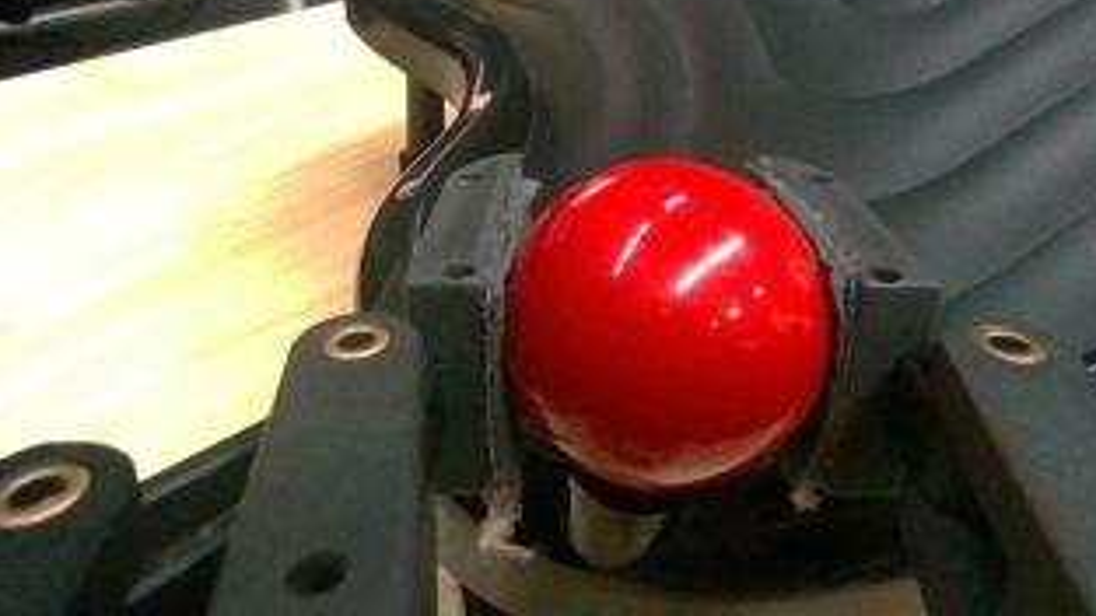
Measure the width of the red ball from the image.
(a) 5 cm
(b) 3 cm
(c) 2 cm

(b)

